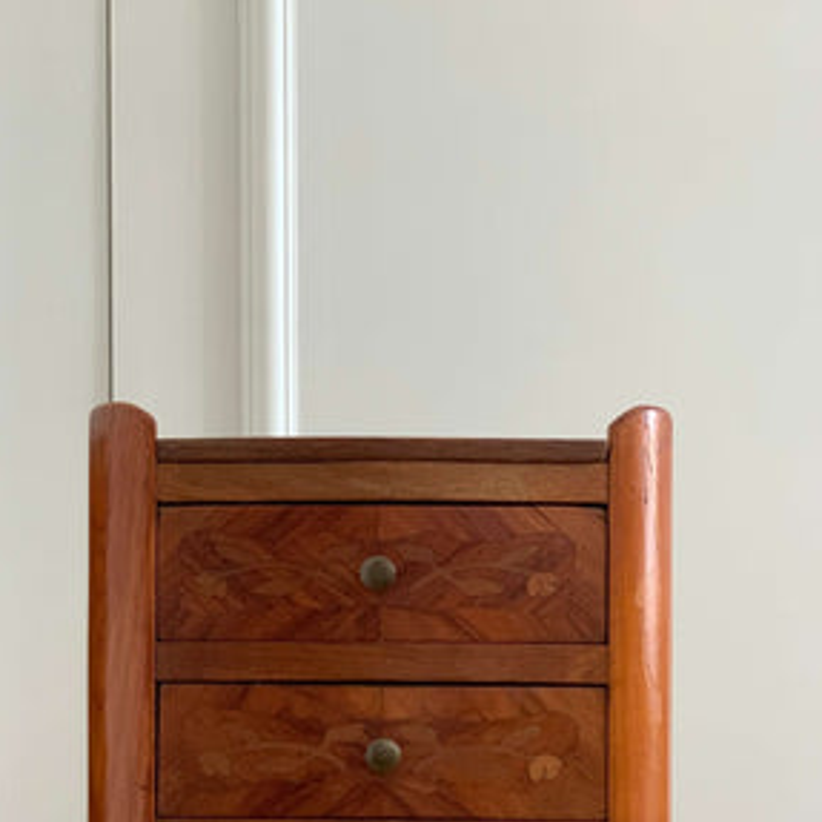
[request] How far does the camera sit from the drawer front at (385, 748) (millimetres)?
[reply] about 1442 mm
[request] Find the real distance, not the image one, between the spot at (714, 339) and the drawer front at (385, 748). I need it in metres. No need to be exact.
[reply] about 0.56 m
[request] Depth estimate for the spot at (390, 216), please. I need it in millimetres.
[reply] about 1877 mm
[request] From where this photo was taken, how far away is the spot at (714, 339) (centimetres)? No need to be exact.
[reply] about 188 cm
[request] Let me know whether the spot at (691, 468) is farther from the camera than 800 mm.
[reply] yes
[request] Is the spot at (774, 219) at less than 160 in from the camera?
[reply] yes
